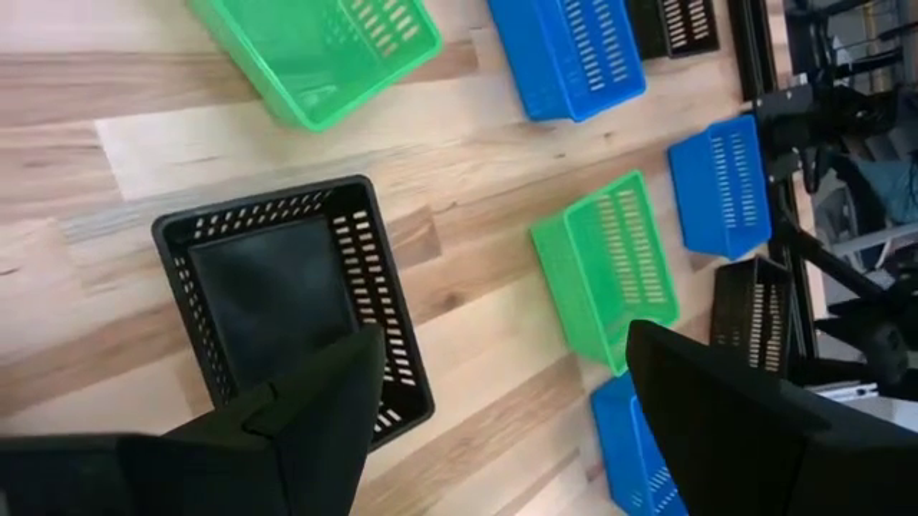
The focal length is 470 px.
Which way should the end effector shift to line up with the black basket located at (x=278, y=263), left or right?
Going by the photo, left.
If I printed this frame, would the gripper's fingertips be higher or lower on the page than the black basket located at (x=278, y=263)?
In the frame, the gripper's fingertips appear lower than the black basket located at (x=278, y=263).
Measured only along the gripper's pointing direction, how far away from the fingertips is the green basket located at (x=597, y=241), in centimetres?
Roughly 35.4 centimetres ahead of the tips.
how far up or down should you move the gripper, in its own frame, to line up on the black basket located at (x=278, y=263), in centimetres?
The gripper's vertical error to the black basket located at (x=278, y=263), expressed in its own frame, is 4.4 centimetres down.
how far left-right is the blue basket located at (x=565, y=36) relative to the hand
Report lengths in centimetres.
Approximately 8.7 centimetres right.
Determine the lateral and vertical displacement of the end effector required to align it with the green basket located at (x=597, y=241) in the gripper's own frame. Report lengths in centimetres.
Move the gripper 12.4 centimetres right and 8.5 centimetres down.
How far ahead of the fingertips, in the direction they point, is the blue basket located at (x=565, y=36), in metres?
0.396 metres from the fingertips.
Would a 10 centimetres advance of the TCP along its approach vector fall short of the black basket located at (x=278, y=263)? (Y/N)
Y
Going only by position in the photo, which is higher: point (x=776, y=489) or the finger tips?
In the photo, the finger tips appear higher than point (x=776, y=489).
